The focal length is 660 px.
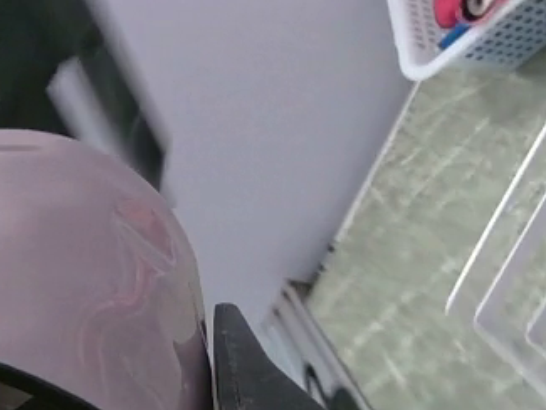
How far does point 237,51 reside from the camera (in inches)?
29.53

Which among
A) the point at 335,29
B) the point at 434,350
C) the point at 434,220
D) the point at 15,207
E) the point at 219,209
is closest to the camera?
the point at 15,207

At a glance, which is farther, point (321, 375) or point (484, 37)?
point (321, 375)

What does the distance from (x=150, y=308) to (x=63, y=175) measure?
0.117 feet

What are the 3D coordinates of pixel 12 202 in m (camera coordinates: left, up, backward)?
(0.045, 0.000, -0.110)

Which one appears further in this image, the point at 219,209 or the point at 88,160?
the point at 219,209

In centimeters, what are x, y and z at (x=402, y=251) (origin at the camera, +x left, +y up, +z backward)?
(-13.8, -5.1, -72.8)

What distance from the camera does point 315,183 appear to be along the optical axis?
858 mm

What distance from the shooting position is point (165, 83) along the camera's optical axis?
73.9 cm

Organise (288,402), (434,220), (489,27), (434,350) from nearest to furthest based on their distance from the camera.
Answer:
(288,402) < (489,27) < (434,350) < (434,220)

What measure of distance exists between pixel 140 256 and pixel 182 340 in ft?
0.061

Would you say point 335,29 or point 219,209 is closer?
point 335,29

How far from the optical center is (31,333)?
3.33 inches

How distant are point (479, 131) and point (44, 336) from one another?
638 mm

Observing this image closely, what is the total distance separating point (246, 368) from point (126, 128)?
0.565ft

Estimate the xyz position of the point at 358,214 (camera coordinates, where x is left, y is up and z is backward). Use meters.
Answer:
(-0.102, -0.012, -0.816)

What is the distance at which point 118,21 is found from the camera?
0.693 meters

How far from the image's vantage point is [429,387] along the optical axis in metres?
0.639

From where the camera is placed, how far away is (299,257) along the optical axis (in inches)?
35.50

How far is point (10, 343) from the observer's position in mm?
81

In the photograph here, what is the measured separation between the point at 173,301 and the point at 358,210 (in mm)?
712

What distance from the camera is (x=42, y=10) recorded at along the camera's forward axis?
0.268 meters

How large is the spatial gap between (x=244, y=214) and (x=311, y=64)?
0.202 meters
